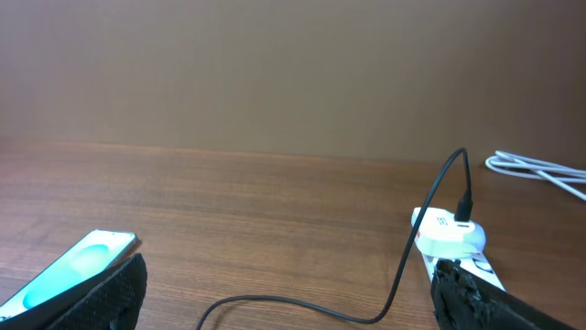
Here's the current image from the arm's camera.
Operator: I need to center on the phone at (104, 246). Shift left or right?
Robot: left
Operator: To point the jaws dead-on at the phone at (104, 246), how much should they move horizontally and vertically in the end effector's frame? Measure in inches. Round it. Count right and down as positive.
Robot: (-9, 7)
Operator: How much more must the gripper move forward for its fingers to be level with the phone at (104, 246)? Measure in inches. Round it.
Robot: 9
